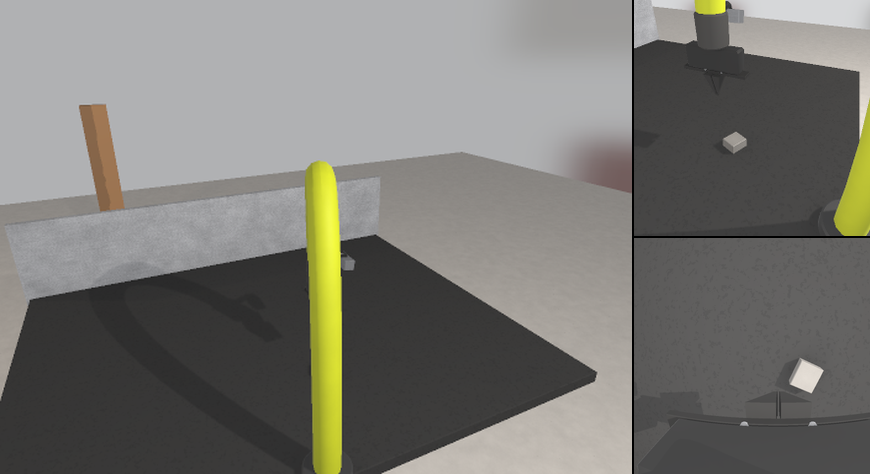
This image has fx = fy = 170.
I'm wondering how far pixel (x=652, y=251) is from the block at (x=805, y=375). 36.6 cm
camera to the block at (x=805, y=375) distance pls 22.1 cm
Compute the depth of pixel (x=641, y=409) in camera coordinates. 31.0 cm
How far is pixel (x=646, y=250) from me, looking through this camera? 24.8 cm
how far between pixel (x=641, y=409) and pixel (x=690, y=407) 14.3 cm
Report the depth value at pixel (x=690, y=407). 28.4 cm
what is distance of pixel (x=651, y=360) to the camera 28.1 cm
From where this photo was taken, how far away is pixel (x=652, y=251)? 24.6 cm
